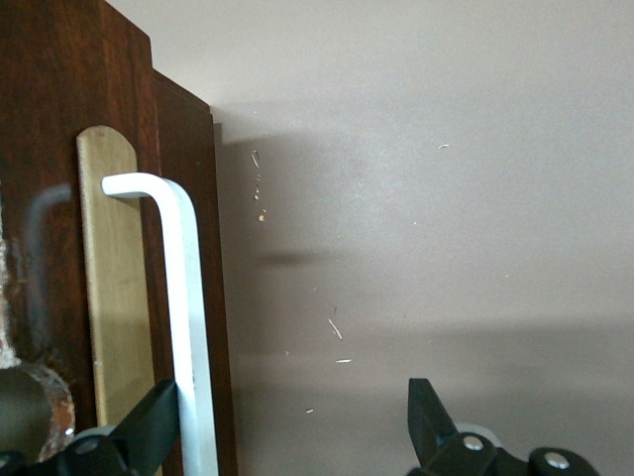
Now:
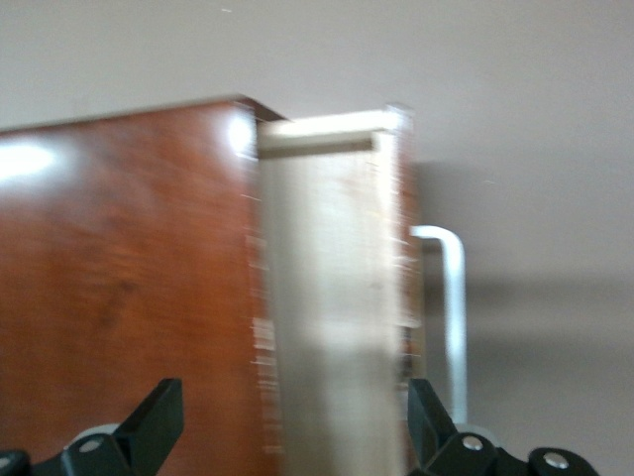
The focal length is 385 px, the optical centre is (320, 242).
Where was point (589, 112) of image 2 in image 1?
[593, 26]
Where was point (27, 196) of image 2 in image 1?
out of view
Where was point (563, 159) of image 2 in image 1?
[557, 101]
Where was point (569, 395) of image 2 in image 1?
out of view
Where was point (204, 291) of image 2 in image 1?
out of view
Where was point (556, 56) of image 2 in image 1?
out of view
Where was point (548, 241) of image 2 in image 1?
[546, 232]
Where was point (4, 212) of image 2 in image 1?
out of view
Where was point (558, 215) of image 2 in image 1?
[558, 190]
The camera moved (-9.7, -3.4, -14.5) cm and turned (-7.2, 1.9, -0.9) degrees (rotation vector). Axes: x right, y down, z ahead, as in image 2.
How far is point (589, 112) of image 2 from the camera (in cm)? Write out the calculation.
Match in image 1: (593, 26)
Lens distortion: small
With the camera's turn undone = (593, 26) rotated by (7.2, -1.9, 0.9) degrees = (600, -32)
Disparity in y = -32 − 112 = -144 px
Pixels from centre = -32 − 242 = -274 px
Depth = (focal length × move down − pixels from centre × move ahead) / disparity = (385 × (-3.4) − (-274) × (-14.5)) / (-144) = (-1309 − 3973) / (-144) = -5282 / (-144) = 36.7 cm
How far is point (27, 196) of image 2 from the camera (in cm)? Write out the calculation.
Match in image 1: out of view, so can't triangulate
Depth by eye ≈ 27.7 cm
